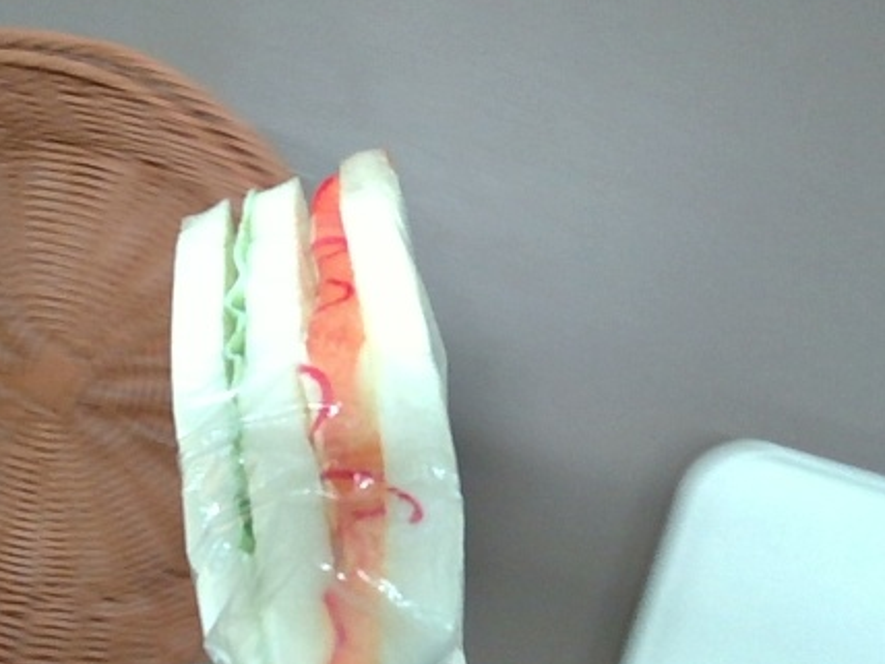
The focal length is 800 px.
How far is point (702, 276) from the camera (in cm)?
37.2
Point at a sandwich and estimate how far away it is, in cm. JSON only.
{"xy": [317, 509], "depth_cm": 12.6}
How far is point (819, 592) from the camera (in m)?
0.38
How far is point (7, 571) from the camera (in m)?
0.39
